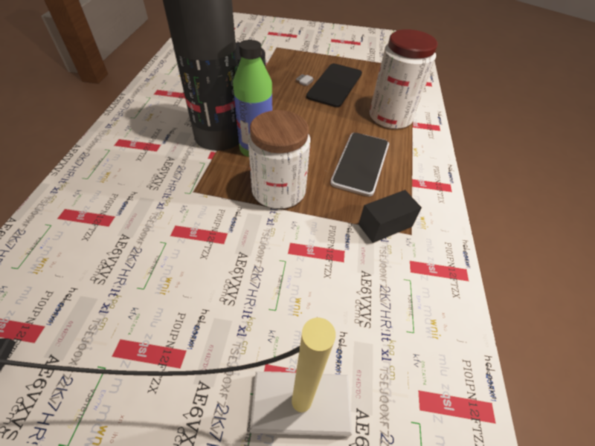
How much distance lies between pixel (352, 298) and the phone at (334, 85), point to point?
0.487 m
what is distance between the bottle at (251, 90) and the block at (389, 215)
0.260 m
In this photo, does pixel (277, 152) lie less than 1 m from the point the shot was taken from?
Yes
is the block at (389, 215) further away than 0.22 m from cam
Yes
Which of these two is further from the camera: the phone at (334, 85), the bottle at (251, 90)?
The phone
How far is the jar at (402, 77) from where the picture was taken?
0.565 m
i need the depth for pixel (301, 162)
0.451 m
